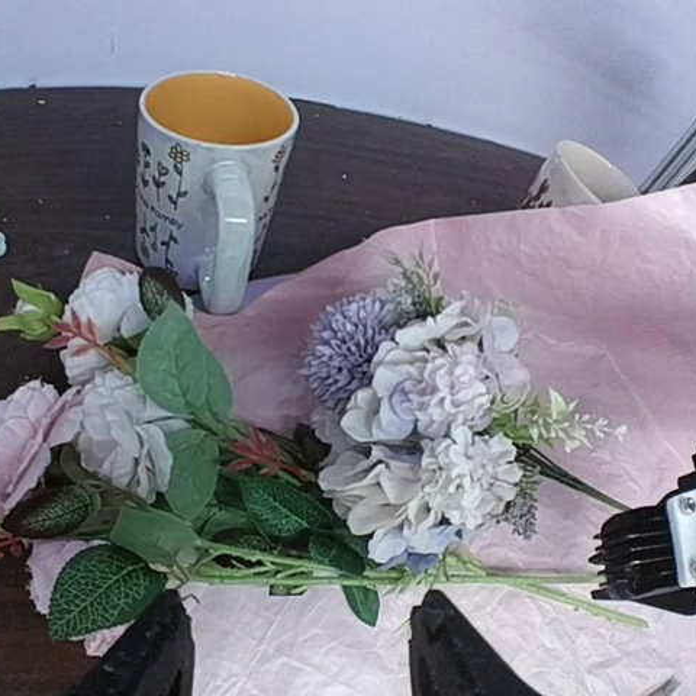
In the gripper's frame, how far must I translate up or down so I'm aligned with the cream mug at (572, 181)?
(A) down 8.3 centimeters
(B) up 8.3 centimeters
B
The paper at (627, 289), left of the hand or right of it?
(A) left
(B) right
B
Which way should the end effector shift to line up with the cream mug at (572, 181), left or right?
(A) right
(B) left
A
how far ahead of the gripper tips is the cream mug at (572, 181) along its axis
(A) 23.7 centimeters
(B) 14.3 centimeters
A
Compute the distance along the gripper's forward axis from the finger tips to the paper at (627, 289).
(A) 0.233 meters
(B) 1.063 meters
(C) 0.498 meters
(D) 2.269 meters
A
